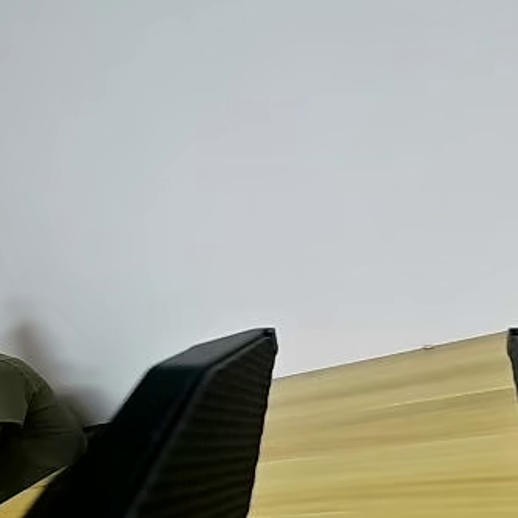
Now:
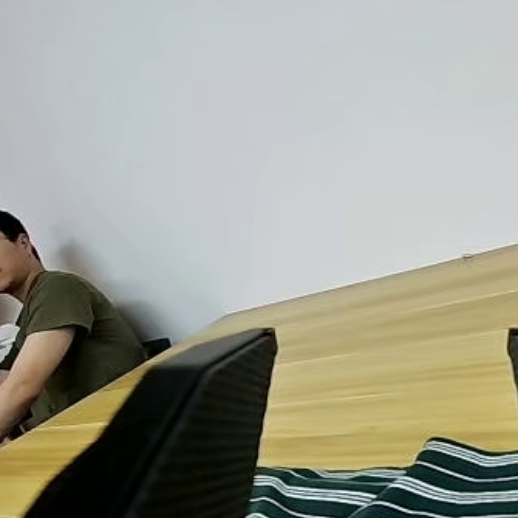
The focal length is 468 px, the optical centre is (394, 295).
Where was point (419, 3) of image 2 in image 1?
[383, 116]
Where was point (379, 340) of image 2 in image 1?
[338, 443]
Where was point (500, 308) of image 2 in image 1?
[461, 412]
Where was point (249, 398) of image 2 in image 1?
on the gripper
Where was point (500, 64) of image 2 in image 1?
[457, 173]
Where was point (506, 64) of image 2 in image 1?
[463, 173]
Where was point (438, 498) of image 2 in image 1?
out of view
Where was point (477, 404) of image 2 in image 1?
out of view
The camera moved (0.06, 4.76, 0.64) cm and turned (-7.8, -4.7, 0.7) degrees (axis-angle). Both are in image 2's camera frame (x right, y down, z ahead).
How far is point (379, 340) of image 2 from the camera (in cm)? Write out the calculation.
Same point in image 1: (338, 443)
Lens distortion: small
Corrected for the turn = (338, 443) rotated by (7.8, 4.7, -0.7) degrees = (379, 375)
Disparity in y = 375 - 340 = 35 px
Pixels from centre = 375 - 295 = 80 px
Depth = (focal length * move down - pixels from centre * move ahead) / disparity = (468 * 4.76 - 80 * 0.64) / 35 = (2227.68 - 51.2) / 35 = 2176.48 / 35 = 62.2 cm
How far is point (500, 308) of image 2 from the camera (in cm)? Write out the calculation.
Same point in image 1: (461, 412)
Lens distortion: small
Corrected for the turn = (461, 412) rotated by (7.8, 4.7, -0.7) degrees = (500, 346)
Disparity in y = 346 - 308 = 38 px
Pixels from centre = 346 - 295 = 51 px
Depth = (focal length * move down - pixels from centre * move ahead) / disparity = (468 * 4.76 - 51 * 0.64) / 38 = (2227.68 - 32.64) / 38 = 2195.04 / 38 = 57.8 cm
